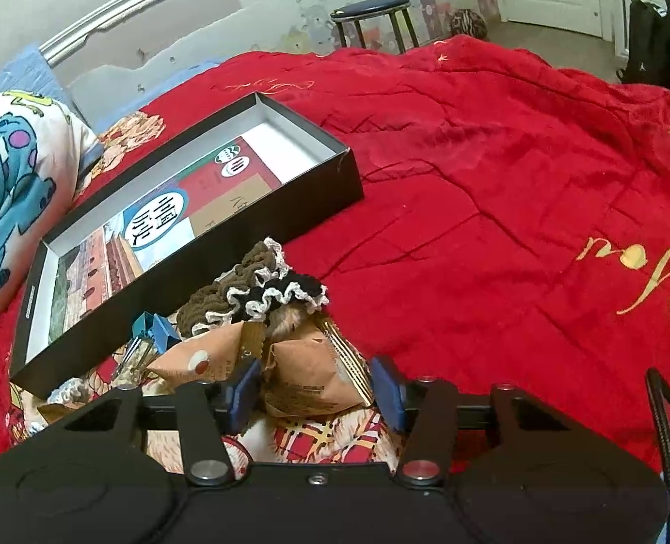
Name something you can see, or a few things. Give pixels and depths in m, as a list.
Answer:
- stool (370, 7): 1.002 m
- red blanket (488, 175): 0.223 m

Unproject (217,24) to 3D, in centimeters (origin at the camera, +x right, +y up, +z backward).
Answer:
(-41.9, 92.2, -105.6)

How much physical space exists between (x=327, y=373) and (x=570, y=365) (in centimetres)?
10.7

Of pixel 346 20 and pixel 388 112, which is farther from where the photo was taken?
pixel 346 20

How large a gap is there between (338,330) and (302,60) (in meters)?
0.566

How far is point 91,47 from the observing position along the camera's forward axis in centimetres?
81.4

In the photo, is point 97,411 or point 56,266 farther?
point 56,266

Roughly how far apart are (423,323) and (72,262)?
14.52 inches

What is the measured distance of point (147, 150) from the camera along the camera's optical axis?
1.516ft

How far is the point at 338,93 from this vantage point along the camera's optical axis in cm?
38.7

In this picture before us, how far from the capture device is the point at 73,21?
718mm

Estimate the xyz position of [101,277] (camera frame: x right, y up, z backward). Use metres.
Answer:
(-0.218, -0.004, -0.288)

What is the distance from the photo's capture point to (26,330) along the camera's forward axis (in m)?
0.242

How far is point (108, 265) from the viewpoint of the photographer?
0.297 meters

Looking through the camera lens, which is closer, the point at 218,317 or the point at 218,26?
the point at 218,317

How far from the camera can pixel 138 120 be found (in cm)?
61.8

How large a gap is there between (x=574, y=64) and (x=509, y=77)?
1.837 metres

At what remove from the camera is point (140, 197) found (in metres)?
0.355
